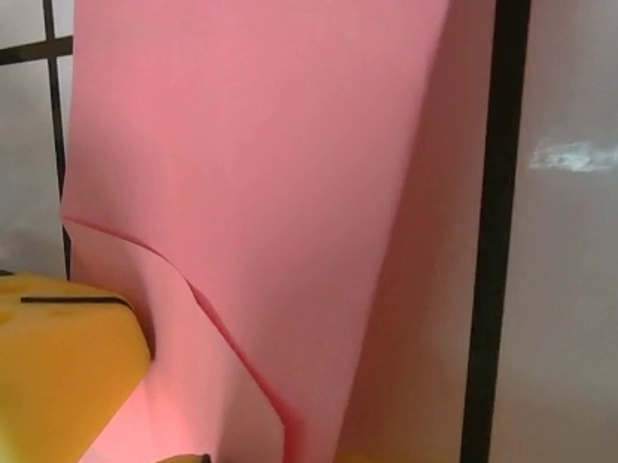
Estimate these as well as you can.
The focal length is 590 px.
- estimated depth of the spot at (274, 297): 3.4 in
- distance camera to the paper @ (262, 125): 3.4 in
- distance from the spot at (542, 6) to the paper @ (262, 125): 1.5 in
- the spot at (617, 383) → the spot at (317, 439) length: 1.4 in
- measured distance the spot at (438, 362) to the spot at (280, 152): 1.4 in
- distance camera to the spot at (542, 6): 2.7 in
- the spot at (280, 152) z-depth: 3.3 in
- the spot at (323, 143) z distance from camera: 3.1 in
